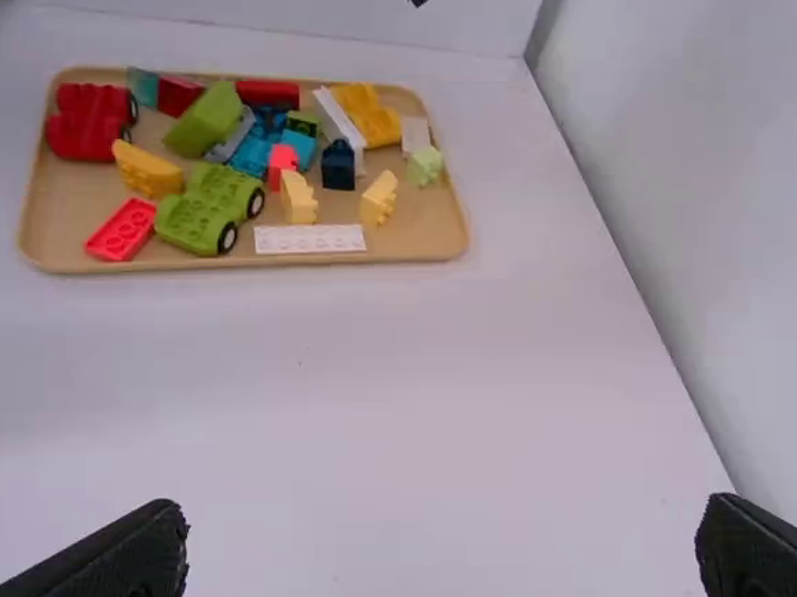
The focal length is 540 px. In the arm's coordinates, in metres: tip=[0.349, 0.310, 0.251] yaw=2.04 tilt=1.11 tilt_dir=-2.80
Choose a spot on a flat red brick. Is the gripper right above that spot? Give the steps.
Flat red brick: at (123, 231)
Where the gripper would land: below the image
Error right in the image: about -0.204 m
Error up in the image: about 0.295 m
Image right, in the arm's axes = (cos(yaw), sin(yaw)) = (cos(2.04), sin(2.04)) = (-0.452, 0.892)
Image up, in the arm's axes = (-sin(yaw), cos(yaw)) = (-0.892, -0.452)
Move = error right * image right + error up * image up = -0.204 * (-0.452, 0.892) + 0.295 * (-0.892, -0.452) = (-0.171, -0.315) m
Target = tip + move = (0.349, 0.310) + (-0.171, -0.315) = (0.178, -0.005) m
Length of the move = sqrt((-0.171)^2 + (-0.315)^2) = 0.358 m
Lined up (within 0.02 m)? 0.358 >= 0.02, so no
